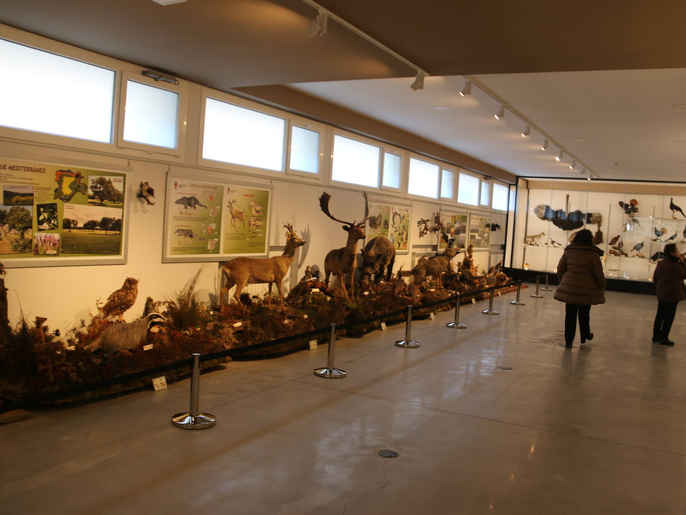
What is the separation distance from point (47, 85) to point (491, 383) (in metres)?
5.80

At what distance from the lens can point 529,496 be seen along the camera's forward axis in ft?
12.2

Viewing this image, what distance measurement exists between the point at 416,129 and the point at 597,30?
7.38 meters

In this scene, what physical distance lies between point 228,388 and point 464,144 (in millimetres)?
9596

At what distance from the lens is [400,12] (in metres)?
4.66

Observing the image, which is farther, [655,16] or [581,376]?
[581,376]

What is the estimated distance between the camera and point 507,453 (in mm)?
4420

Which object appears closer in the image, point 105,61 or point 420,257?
point 105,61

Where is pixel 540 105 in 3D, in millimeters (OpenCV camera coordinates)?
(3076, -2361, 8947)

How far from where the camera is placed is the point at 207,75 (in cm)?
726

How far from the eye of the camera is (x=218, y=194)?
8.15 metres

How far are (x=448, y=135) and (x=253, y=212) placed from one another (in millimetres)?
5424

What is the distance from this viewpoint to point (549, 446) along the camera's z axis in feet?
15.2

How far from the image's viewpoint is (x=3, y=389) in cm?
490

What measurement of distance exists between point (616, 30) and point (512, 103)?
4435 millimetres

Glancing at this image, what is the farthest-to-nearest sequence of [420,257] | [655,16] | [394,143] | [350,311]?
[420,257] > [394,143] > [350,311] > [655,16]

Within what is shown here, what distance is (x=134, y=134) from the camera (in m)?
7.01

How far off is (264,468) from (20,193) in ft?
12.7

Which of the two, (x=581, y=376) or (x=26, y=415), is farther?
(x=581, y=376)

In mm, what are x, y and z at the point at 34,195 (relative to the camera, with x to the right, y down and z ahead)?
(-3155, -635, 5893)

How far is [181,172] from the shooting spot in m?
7.62

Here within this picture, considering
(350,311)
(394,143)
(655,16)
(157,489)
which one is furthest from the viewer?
(394,143)

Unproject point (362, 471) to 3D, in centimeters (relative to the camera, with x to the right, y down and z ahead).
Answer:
(13, 147, 394)
